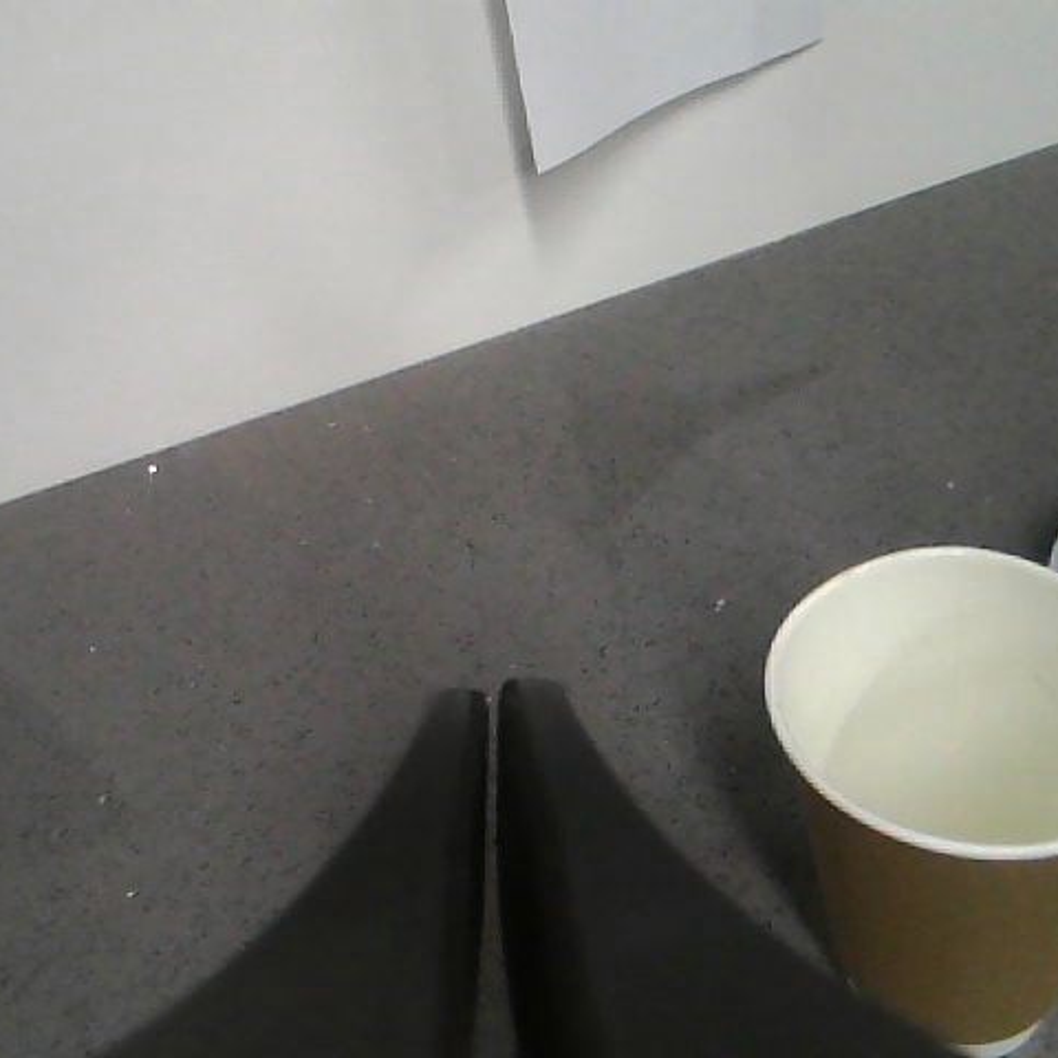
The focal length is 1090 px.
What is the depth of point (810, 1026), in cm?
6.1
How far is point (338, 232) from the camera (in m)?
0.599
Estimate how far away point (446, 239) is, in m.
0.617
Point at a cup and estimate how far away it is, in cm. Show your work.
Location: (973, 772)
Edge pixels: (843, 968), (1040, 566)
Span in the image = sqrt((1040 - 843)^2 + (968 - 566)^2) = 448 px
True span: about 12.5 cm
Depth = focal length * true span / span in the image = 1090 * 12.5 / 448 = 30.4 cm
